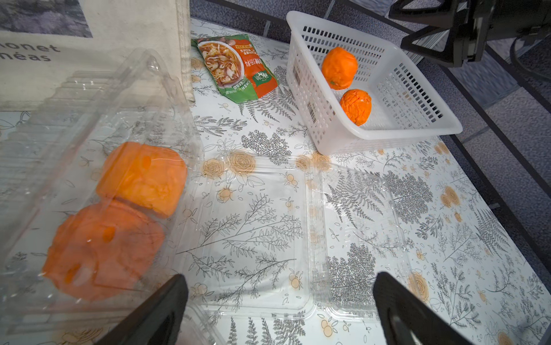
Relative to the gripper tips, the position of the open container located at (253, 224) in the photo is higher.
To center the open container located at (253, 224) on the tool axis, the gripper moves 3 centimetres left and 8 centimetres down.
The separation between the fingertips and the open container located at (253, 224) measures 15 centimetres.
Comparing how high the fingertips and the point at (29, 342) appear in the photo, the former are higher.
